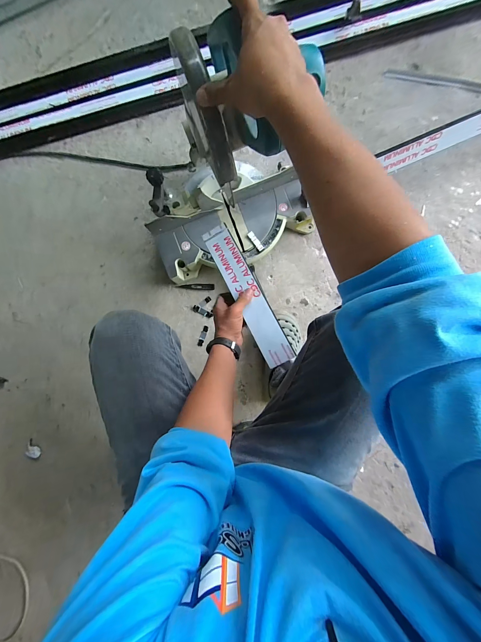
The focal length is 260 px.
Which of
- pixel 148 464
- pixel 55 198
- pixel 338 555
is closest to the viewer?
pixel 338 555

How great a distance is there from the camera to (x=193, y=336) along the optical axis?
82.1 cm

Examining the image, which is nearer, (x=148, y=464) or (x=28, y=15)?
(x=148, y=464)

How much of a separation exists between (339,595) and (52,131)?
124.7cm

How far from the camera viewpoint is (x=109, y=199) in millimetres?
844

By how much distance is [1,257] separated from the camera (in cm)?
84.6

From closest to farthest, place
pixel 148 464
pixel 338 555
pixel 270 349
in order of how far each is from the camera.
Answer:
pixel 338 555, pixel 148 464, pixel 270 349

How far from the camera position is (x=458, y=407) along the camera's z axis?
15.7cm

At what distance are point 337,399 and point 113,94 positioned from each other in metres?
1.074

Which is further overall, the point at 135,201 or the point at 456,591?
the point at 135,201

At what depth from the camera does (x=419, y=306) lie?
0.169 meters

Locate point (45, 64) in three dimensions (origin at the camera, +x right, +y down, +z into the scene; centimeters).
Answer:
(-67.0, -88.1, 88.3)

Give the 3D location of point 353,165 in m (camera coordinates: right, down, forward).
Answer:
(0.094, -0.129, 0.214)

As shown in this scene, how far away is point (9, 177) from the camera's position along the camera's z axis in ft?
2.839

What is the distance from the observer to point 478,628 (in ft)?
0.452

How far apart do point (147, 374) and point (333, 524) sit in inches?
12.56

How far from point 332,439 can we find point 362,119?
95.7cm

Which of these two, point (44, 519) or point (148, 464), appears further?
point (44, 519)

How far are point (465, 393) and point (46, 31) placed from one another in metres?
1.492

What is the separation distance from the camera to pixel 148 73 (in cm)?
79.8

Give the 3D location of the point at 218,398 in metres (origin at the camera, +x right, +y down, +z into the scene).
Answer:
(-0.035, 0.126, 0.419)

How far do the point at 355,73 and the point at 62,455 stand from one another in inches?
60.02

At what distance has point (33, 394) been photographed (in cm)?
84.1
